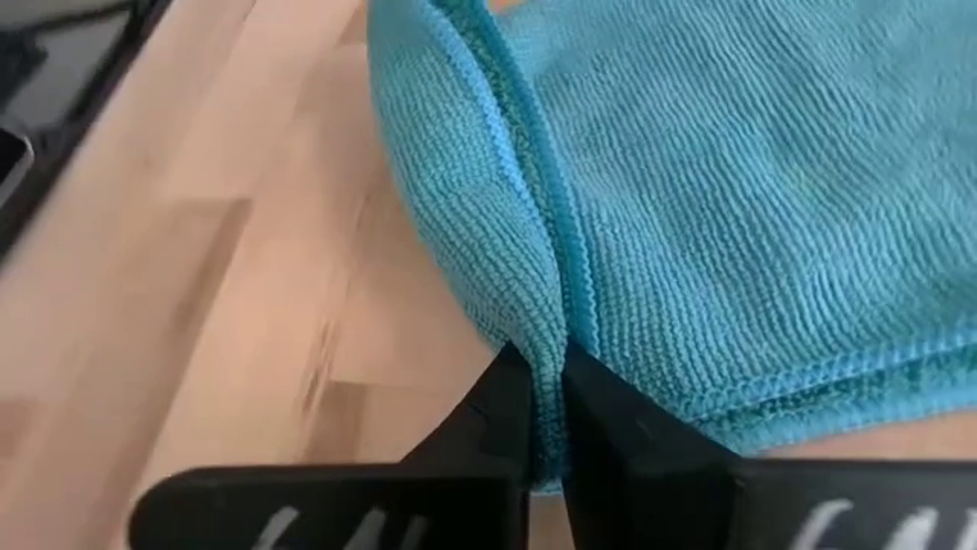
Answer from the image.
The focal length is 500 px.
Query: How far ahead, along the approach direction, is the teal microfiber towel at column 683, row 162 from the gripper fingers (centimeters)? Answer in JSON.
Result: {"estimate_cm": 3.5}
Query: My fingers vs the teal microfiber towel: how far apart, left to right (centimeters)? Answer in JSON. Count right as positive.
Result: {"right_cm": 3.8}
